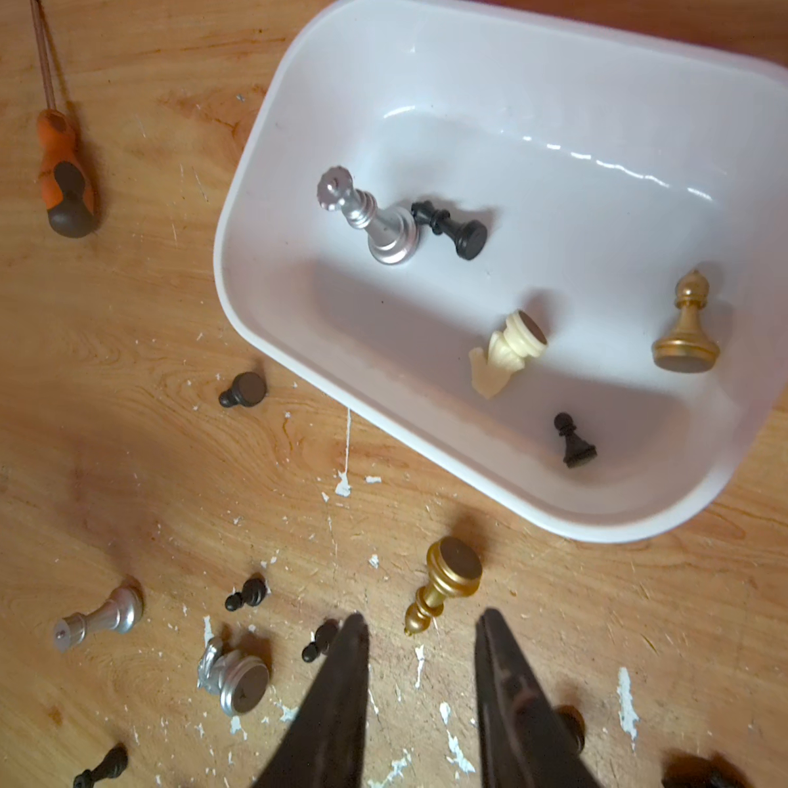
**Splitting the picture with one vertical line so the gold pawn seen at column 453, row 562 and the small black pawn seen at column 580, row 452 land on different sides, which side gets the small black pawn seen at column 580, row 452: left or right?
A: left
B: right**
B

**A horizontal scan of the image sees the gold pawn seen at column 453, row 562 before the small black pawn seen at column 580, row 452. At which edge, right or left, does the scan finish?
A: left
B: right**
B

